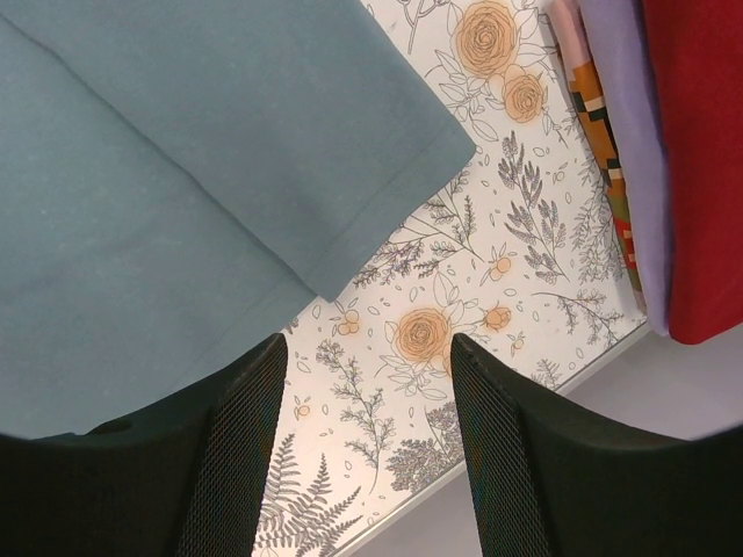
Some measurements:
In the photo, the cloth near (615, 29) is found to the right of the gripper.
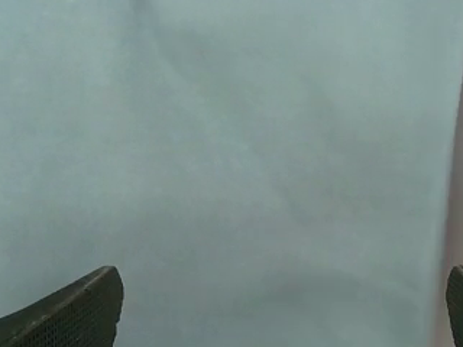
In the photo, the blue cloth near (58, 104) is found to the left of the gripper.
